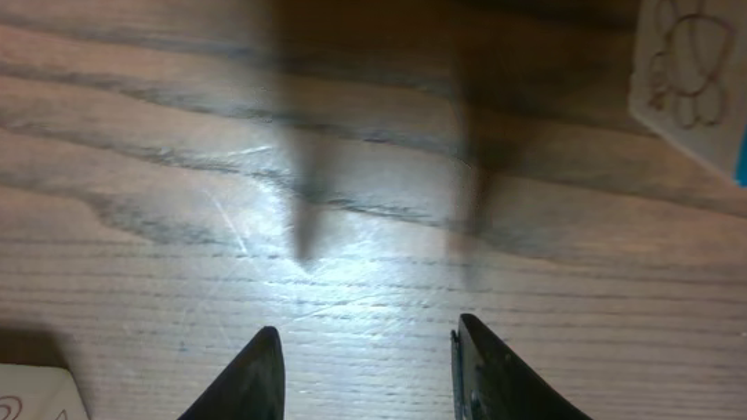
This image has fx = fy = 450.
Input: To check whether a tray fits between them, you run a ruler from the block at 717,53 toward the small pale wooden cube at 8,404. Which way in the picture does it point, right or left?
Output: left
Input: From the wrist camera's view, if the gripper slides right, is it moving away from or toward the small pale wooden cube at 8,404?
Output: away from
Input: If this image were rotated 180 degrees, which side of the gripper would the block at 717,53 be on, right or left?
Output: left
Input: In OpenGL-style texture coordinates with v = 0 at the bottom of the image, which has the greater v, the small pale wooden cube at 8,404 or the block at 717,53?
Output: the block
